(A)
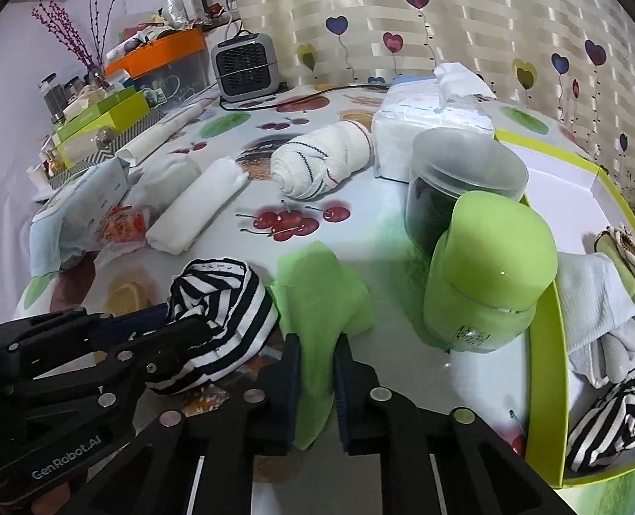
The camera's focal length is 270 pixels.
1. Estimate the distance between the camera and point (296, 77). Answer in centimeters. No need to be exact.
Around 55 cm.
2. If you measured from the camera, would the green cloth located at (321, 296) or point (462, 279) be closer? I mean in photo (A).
Point (462, 279).
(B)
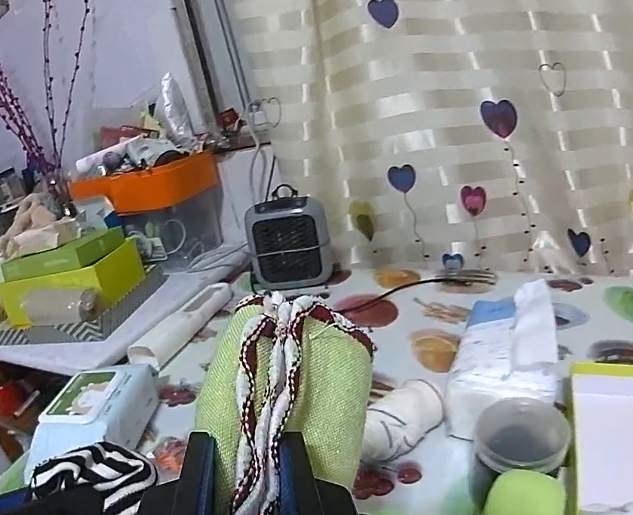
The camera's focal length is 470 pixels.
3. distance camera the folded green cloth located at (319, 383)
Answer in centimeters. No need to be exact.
Around 12 cm.
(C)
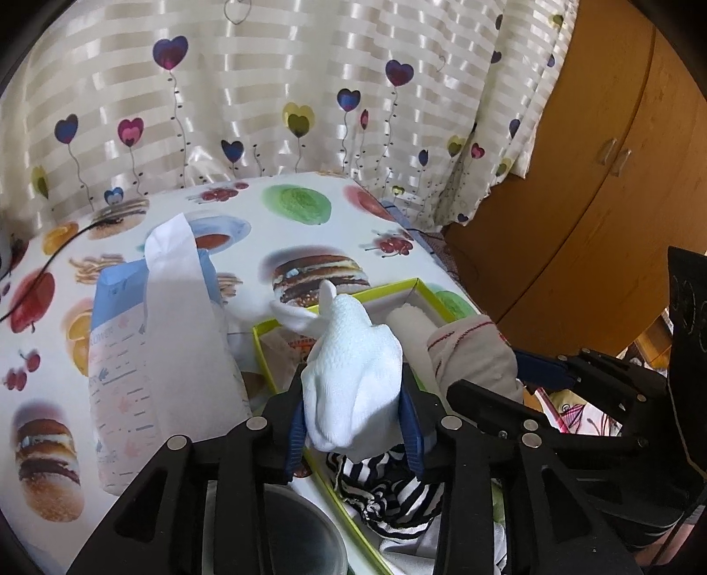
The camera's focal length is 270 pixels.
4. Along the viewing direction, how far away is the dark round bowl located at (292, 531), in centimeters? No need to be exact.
Around 8 cm.
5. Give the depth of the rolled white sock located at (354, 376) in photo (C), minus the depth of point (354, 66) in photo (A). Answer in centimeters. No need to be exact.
-39 cm.
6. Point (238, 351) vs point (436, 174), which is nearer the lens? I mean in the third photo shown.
Point (238, 351).
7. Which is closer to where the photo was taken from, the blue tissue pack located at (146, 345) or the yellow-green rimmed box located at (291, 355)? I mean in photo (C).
The blue tissue pack.
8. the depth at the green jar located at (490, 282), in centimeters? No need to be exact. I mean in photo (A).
Around 8 cm.
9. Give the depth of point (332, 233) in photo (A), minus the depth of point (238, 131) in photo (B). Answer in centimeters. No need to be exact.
-77 cm.
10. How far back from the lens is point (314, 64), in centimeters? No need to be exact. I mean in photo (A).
Around 51 cm.
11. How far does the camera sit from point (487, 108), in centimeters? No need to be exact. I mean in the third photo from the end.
Around 33 cm.
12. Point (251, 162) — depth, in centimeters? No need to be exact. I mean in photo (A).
Around 26 cm.
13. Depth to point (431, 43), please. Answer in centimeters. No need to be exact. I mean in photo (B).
Around 67 cm.
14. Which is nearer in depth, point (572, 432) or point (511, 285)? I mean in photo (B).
Point (572, 432).
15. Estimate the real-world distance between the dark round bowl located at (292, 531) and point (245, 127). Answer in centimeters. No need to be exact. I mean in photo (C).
Around 53 cm.
